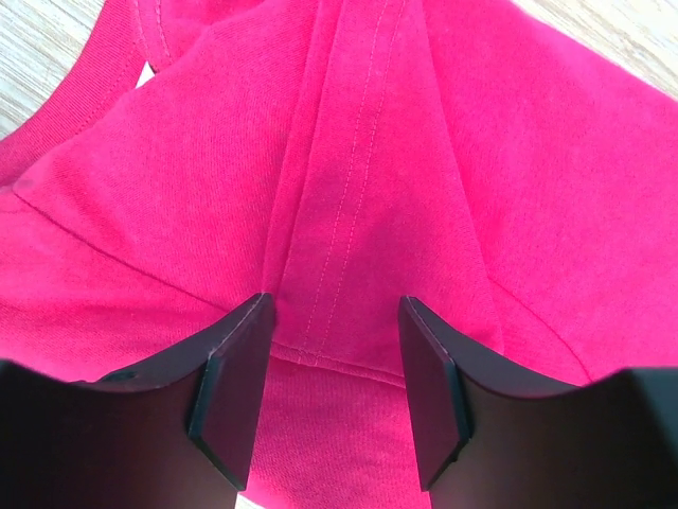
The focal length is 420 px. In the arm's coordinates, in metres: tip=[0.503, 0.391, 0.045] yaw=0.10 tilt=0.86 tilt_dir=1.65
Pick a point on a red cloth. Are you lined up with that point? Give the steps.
Red cloth: pixel (337, 156)
Where the gripper would land if it went straight down: (332, 304)
Error right in the image ~ 0.001 m
Error up in the image ~ 0.052 m
Image right, in the arm's axes = (cos(yaw), sin(yaw)) = (cos(0.10), sin(0.10)) = (0.995, 0.100)
Image up, in the arm's axes = (-sin(yaw), cos(yaw)) = (-0.100, 0.995)
Move = error right * image right + error up * image up = 0.001 * (0.995, 0.100) + 0.052 * (-0.100, 0.995) = (-0.004, 0.052) m
Goal = tip + move = (0.503, 0.391) + (-0.004, 0.052) = (0.499, 0.443) m
Length of the move = sqrt((-0.004)**2 + 0.052**2) = 0.052 m
Lined up (within 0.02 m)? 0.052 >= 0.02, so no
